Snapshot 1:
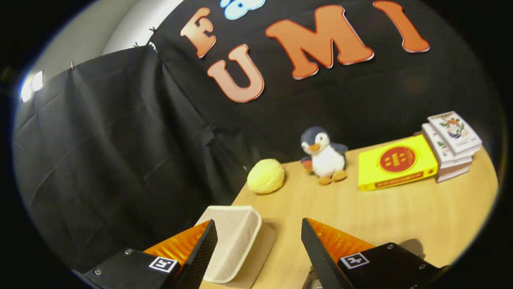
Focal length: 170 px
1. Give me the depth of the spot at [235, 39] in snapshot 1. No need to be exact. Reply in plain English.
About 67 cm.
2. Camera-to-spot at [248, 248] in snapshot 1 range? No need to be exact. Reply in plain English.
Looks like 34 cm.
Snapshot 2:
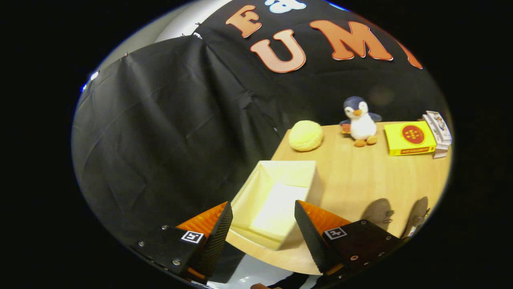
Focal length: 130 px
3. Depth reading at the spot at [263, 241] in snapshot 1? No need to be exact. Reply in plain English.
Approximately 40 cm.
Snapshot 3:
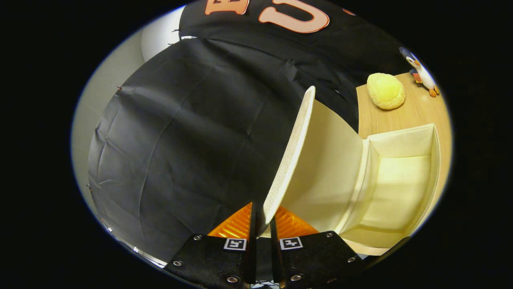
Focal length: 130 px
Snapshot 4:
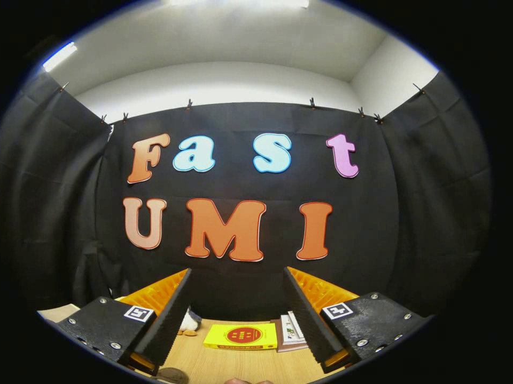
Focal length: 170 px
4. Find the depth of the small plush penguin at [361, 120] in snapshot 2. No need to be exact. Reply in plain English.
Close to 41 cm.
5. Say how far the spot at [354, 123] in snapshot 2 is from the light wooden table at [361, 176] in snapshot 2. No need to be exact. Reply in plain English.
Around 25 cm.
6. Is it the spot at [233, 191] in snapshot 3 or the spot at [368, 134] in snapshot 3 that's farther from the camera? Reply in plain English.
The spot at [233, 191] in snapshot 3 is further away.
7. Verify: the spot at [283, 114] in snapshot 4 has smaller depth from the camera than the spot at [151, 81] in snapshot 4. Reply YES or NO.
YES
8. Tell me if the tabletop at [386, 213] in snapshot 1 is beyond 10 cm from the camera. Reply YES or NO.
YES
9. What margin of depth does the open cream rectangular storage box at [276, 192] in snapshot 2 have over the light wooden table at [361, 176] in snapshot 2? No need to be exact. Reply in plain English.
15 cm, approximately.
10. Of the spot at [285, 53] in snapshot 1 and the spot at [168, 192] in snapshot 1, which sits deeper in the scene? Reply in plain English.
The spot at [168, 192] in snapshot 1 is the farther one.
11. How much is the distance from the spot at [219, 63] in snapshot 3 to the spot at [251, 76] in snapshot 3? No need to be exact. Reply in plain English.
23 cm or so.
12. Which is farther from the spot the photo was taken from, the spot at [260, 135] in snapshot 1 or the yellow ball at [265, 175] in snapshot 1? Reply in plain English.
The spot at [260, 135] in snapshot 1, it's more distant.
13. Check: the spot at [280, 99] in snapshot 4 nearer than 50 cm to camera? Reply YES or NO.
NO
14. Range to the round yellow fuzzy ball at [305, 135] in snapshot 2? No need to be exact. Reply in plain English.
The camera is 56 cm from the round yellow fuzzy ball at [305, 135] in snapshot 2.
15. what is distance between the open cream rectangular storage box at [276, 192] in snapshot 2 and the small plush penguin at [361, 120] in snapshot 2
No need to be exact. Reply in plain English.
Around 49 cm.
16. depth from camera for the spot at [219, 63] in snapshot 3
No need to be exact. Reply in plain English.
It's 59 cm away.
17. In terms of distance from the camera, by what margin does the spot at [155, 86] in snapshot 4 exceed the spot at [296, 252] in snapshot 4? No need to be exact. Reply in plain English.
Something like 36 cm.
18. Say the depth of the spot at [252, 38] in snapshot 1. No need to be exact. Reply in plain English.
64 cm or so.
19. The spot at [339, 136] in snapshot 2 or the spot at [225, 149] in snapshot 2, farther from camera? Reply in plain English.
the spot at [225, 149] in snapshot 2
